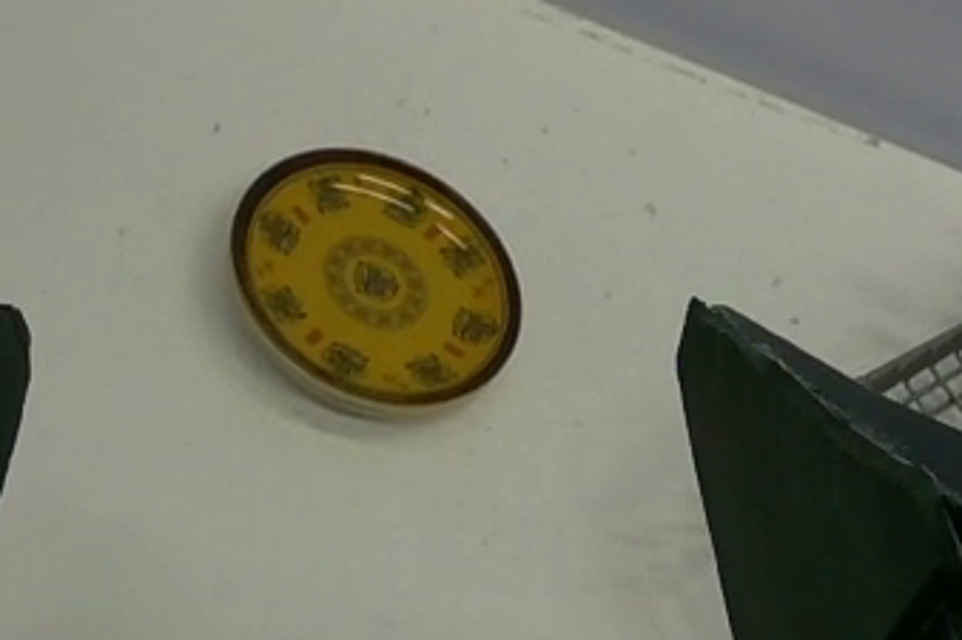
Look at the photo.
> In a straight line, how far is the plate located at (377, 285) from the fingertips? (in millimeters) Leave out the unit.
404
